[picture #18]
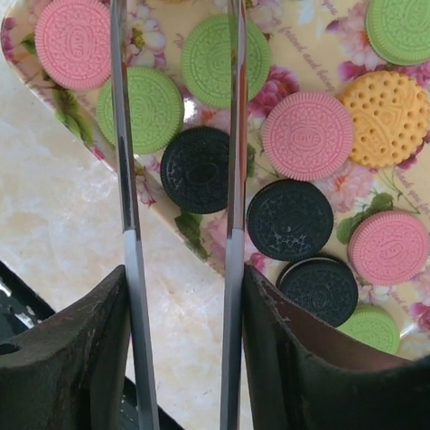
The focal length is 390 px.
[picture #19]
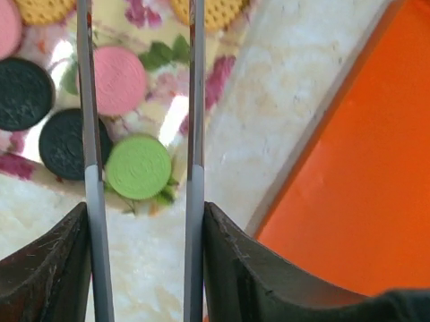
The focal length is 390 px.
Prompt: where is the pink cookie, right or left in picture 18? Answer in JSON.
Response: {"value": "right"}

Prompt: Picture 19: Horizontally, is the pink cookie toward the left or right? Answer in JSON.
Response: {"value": "left"}

